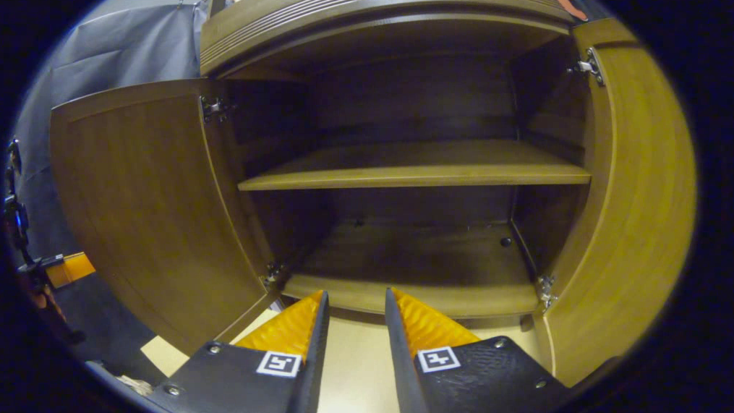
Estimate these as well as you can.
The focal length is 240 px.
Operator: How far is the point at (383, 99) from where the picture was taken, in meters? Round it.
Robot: About 0.49 meters.
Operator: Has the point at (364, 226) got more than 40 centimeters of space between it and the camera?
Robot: Yes.
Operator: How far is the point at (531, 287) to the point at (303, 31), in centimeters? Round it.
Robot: About 62 centimeters.
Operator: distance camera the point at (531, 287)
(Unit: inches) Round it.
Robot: About 14 inches.
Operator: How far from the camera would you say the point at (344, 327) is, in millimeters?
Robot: About 471 millimeters.
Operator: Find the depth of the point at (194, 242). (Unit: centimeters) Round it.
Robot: About 27 centimeters.
